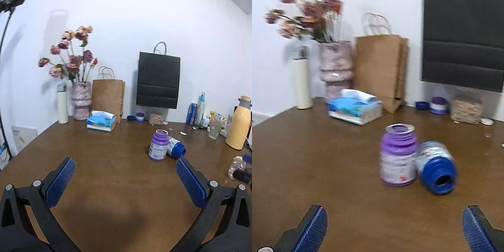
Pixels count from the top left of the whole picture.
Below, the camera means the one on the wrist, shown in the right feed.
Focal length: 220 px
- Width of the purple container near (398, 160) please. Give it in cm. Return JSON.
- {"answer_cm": 6.1}
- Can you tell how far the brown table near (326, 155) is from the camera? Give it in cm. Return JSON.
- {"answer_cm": 48.3}
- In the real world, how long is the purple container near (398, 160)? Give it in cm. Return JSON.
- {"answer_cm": 11.0}
